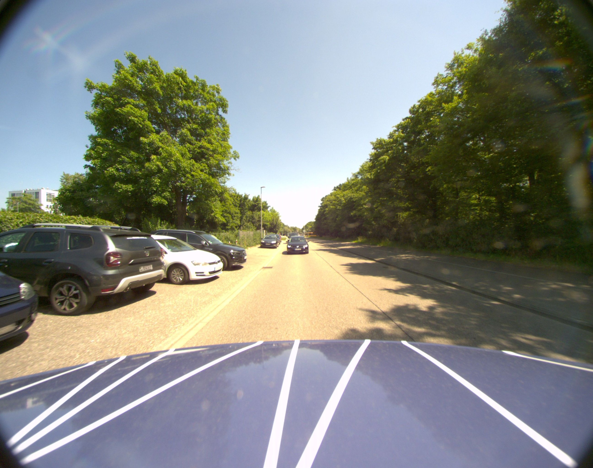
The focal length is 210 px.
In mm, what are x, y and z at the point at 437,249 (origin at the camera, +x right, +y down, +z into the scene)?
(10267, 1003, 15310)

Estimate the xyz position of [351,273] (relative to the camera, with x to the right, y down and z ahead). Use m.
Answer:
(2.21, 1.53, 8.55)

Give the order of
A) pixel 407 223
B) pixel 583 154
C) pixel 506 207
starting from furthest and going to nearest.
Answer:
1. pixel 407 223
2. pixel 506 207
3. pixel 583 154

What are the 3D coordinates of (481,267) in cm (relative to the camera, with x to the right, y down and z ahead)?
(775, 132, 876)

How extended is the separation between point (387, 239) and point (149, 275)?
25.8 meters

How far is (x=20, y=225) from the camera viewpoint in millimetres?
6755

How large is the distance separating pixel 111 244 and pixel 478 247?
52.0 feet

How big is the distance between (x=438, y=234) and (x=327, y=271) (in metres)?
10.8

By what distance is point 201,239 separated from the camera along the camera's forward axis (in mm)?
9124

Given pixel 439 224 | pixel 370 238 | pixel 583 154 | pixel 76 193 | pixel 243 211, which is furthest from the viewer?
pixel 243 211

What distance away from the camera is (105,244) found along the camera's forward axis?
402 cm

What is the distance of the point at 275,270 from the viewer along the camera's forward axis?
1021 centimetres

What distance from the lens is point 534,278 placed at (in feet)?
21.8

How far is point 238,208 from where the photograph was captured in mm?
60491

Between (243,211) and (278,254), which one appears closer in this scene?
(278,254)

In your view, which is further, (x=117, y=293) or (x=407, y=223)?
(x=407, y=223)

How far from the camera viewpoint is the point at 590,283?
5854 mm

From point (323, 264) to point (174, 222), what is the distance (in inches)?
602

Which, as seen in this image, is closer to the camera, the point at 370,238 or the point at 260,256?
the point at 260,256

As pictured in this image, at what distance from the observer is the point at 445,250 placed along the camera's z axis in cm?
1422

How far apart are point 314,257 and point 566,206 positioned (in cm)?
1116

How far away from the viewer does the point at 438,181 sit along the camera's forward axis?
1092cm

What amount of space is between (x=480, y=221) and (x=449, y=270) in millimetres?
5920
